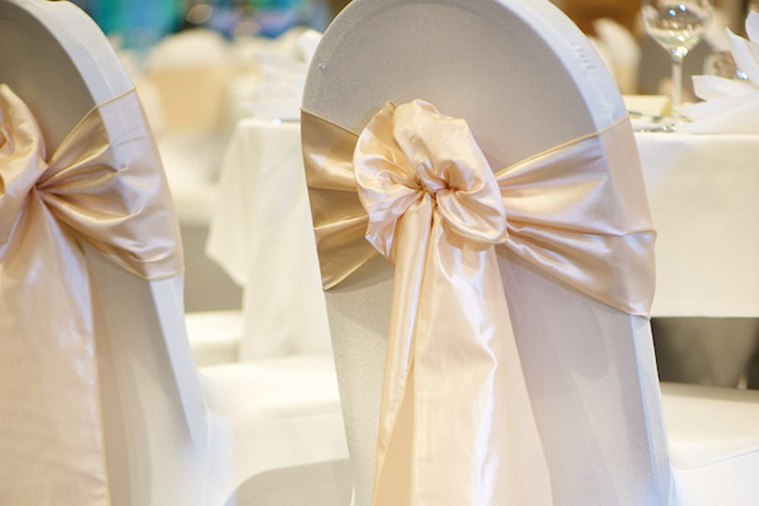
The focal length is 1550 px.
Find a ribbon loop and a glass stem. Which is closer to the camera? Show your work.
Ribbon loop: pixel (424, 171), depth ≈ 186.0 cm
Glass stem: pixel (676, 83), depth ≈ 254.0 cm
Comparison: 186.0 < 254.0
Closer to the camera: ribbon loop
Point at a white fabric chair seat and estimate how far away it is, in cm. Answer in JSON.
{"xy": [273, 388], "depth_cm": 241.3}
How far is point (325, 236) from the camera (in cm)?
202.7
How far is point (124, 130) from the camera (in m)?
2.077
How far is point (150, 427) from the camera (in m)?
2.188
